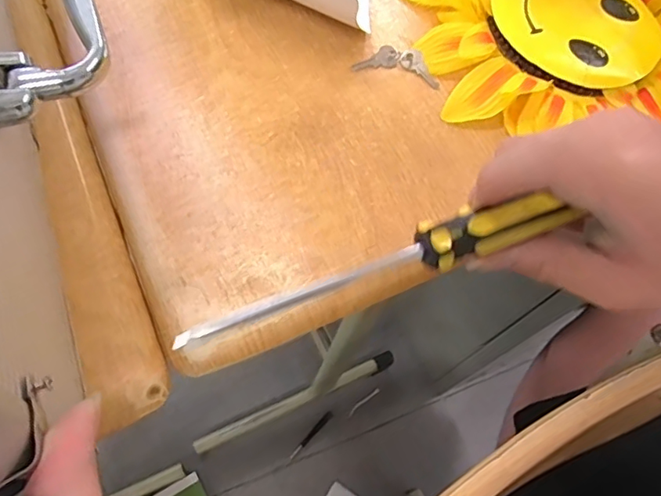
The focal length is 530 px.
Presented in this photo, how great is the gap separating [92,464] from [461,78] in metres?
0.31

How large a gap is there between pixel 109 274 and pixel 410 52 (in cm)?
24.1

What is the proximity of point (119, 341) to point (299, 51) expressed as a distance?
8.60 inches

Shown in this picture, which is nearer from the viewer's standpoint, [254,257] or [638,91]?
[254,257]

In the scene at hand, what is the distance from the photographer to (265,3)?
37.0 cm

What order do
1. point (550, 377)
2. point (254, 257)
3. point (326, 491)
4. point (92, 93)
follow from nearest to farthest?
point (254, 257)
point (92, 93)
point (550, 377)
point (326, 491)

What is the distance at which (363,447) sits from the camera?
0.93 metres

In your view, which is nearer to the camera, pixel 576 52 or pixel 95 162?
pixel 95 162

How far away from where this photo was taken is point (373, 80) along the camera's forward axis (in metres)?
0.35

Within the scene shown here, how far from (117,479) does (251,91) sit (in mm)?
704

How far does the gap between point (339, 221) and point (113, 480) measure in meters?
0.70

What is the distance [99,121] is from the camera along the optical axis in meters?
0.32

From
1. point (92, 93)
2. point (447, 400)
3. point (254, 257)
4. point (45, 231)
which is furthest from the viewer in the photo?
point (447, 400)

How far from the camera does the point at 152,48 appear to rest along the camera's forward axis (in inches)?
13.39

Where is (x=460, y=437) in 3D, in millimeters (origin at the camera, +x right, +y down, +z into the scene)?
(231, 335, 961)

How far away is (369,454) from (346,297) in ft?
2.36

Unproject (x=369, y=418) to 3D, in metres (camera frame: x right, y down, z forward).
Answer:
(0.068, 0.299, 0.952)

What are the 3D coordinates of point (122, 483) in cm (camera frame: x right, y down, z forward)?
(-30.9, 35.0, 81.7)

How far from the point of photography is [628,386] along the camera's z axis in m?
0.27

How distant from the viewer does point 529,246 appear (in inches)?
8.39

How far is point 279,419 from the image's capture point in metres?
0.91

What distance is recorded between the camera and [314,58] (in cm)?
35.6

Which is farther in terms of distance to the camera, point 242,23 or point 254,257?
point 242,23
